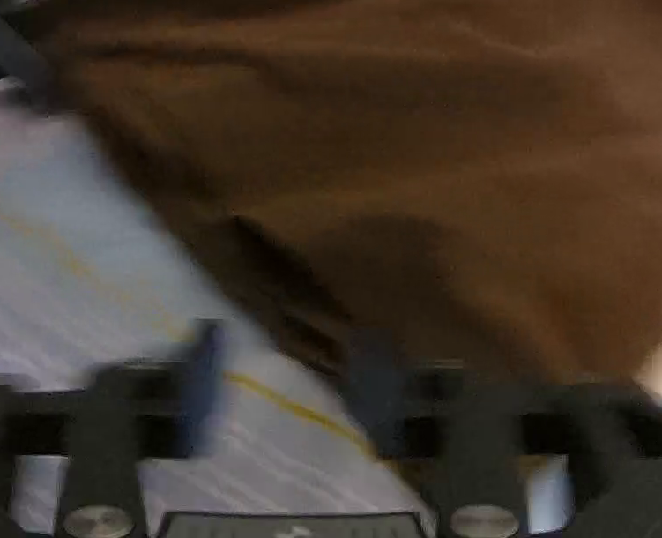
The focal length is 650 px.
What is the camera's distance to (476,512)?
2.48 inches

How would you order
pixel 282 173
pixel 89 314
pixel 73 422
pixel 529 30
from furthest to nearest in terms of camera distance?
pixel 529 30 > pixel 282 173 > pixel 89 314 > pixel 73 422

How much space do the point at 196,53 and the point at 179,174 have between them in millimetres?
52

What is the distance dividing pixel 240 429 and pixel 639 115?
0.717ft

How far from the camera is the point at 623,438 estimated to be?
76 millimetres

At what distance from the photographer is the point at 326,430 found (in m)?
0.169

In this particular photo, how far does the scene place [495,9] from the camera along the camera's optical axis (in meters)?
0.269

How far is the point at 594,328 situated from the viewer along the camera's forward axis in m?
0.205

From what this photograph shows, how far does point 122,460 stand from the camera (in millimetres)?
71

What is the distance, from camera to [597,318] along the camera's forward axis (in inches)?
8.13

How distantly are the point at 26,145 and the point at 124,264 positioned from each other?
0.163 ft

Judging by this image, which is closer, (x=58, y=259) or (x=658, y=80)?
(x=58, y=259)

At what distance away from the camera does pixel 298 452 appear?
0.164 m

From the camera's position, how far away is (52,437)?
82 millimetres

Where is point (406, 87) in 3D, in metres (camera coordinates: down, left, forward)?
(-0.065, -0.028, 0.230)

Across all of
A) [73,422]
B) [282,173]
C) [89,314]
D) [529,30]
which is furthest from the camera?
[529,30]

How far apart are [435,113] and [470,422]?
16.7cm

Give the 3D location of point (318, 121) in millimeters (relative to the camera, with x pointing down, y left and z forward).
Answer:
(-49, 4, 216)

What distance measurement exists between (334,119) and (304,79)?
18 mm

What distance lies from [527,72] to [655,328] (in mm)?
113

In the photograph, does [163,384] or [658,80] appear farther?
[658,80]

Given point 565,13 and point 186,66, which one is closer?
point 186,66

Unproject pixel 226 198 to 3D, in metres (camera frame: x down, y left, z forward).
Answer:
(-0.021, 0.031, 0.194)
